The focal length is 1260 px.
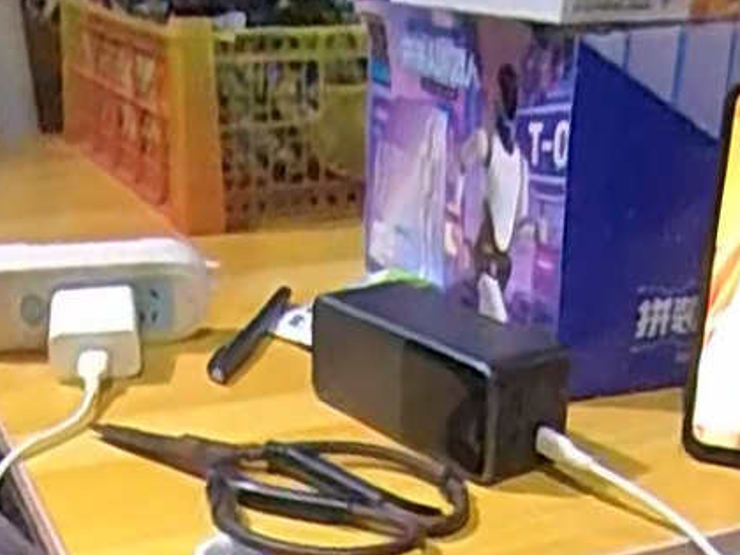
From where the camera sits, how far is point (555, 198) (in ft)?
1.806

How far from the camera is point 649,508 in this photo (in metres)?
0.480

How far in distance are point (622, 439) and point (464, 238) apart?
13.9cm

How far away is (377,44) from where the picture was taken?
70.4 centimetres

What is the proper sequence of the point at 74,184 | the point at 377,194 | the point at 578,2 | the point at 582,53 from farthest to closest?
1. the point at 74,184
2. the point at 377,194
3. the point at 582,53
4. the point at 578,2

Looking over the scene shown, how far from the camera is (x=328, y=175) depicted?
2.948 ft

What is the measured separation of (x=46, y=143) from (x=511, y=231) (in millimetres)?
700

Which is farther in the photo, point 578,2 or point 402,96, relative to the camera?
point 402,96

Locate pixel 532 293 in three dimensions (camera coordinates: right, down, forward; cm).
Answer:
(7.7, 0.8, 59.8)

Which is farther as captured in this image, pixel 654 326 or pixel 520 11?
pixel 654 326

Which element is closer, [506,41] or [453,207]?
[506,41]

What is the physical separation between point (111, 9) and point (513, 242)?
0.489 m

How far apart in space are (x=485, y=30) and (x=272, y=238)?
1.052ft

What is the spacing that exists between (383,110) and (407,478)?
0.271 m

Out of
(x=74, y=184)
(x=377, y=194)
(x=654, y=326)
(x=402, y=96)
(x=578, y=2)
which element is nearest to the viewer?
(x=578, y=2)

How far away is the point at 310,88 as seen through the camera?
0.857 m

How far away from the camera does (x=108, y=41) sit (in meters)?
0.991

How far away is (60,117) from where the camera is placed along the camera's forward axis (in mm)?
1201

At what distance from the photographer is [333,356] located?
59.4 centimetres

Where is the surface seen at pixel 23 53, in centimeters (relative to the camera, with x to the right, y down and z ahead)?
(-34.8, -22.5, 127.8)

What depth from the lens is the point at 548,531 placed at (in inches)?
19.64

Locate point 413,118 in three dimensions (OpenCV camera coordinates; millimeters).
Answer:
(23, -84, 670)

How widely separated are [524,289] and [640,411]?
7.9 cm
